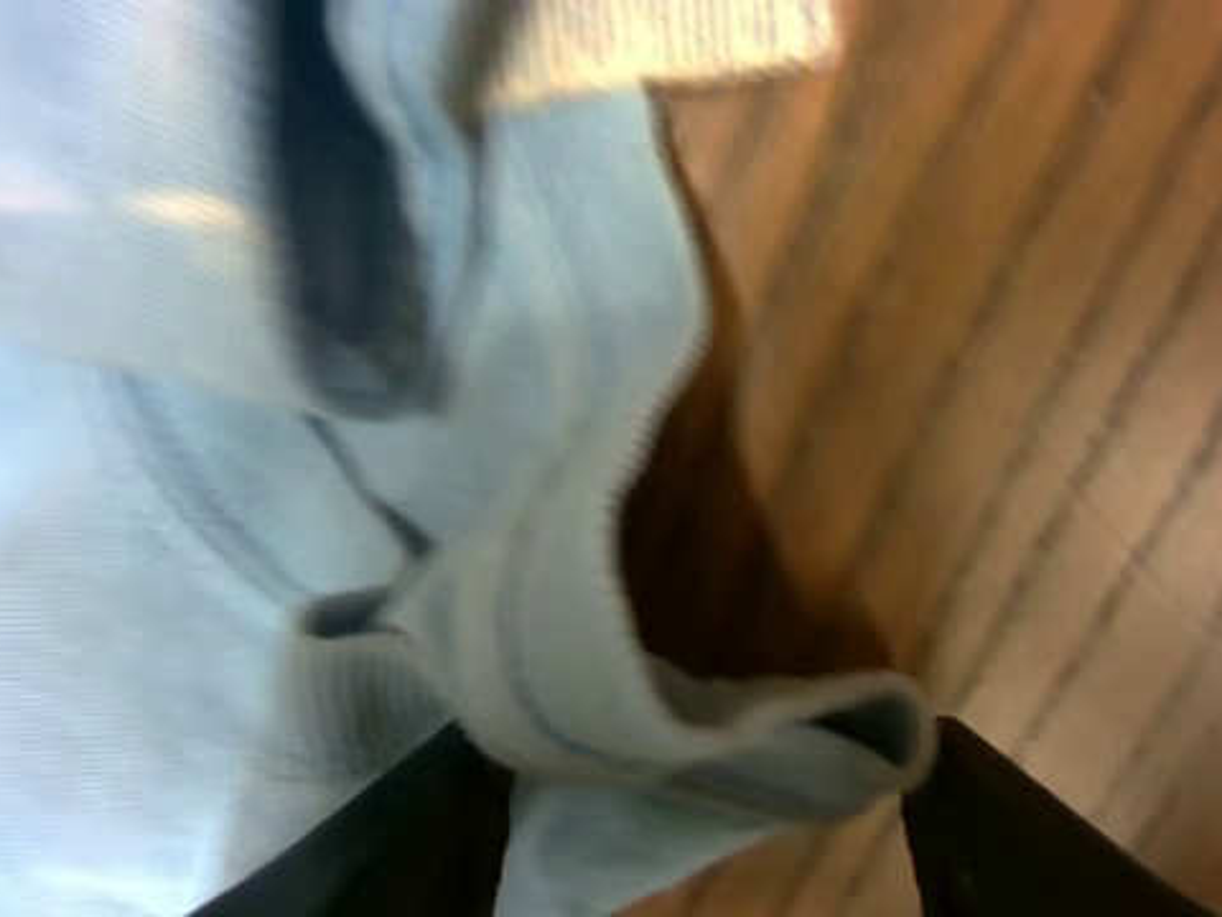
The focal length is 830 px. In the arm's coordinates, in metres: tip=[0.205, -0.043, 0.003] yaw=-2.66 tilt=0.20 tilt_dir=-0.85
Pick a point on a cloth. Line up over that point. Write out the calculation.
Cloth: at (301, 294)
Where the gripper would land: (703, 758)
Gap right in the image ≈ -0.040 m
Gap up in the image ≈ 0.053 m
Image right, in the arm's axes = (cos(yaw), sin(yaw)) = (cos(-2.66), sin(-2.66)) = (-0.886, -0.463)
Image up, in the arm's axes = (-sin(yaw), cos(yaw)) = (0.463, -0.886)
Move = gap right × image right + gap up × image up = -0.040 × (-0.886, -0.463) + 0.053 × (0.463, -0.886) = (0.060, -0.028) m
Target = tip + move = (0.205, -0.043) + (0.060, -0.028) = (0.265, -0.071) m
Length of the move = √(0.060² + (-0.028)²) = 0.066 m
Lined up to begin with (within 0.02 m)? 0.066 ≥ 0.02, so no
